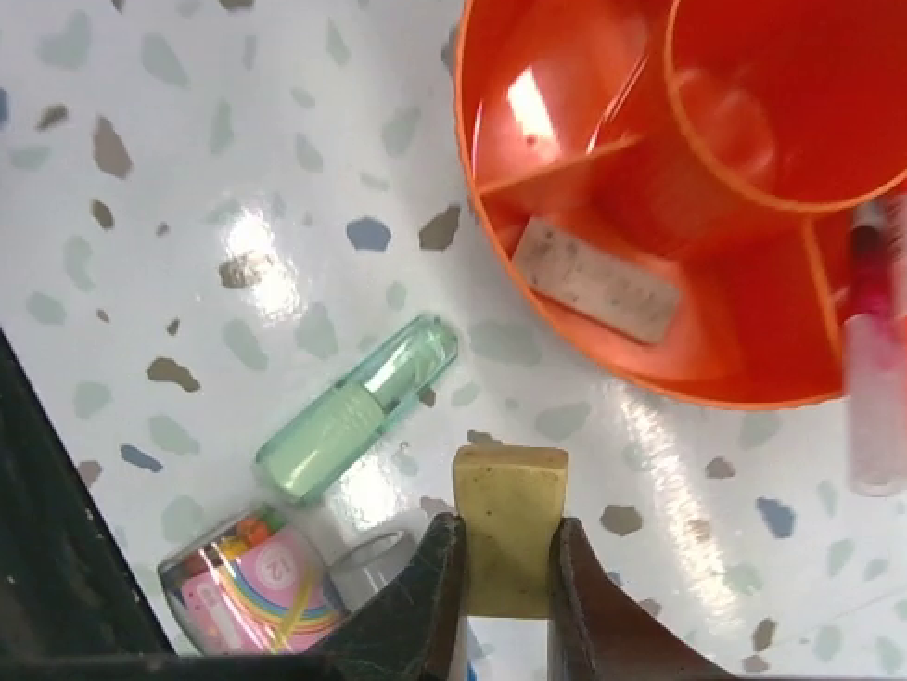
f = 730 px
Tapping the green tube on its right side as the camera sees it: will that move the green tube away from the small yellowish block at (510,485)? yes
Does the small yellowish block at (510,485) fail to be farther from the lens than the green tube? yes
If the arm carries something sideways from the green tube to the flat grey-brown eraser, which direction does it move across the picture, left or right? right
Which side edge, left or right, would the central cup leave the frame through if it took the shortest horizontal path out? right
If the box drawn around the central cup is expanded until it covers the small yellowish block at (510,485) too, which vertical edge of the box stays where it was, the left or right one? right
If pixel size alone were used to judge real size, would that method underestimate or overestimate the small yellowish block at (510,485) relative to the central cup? overestimate
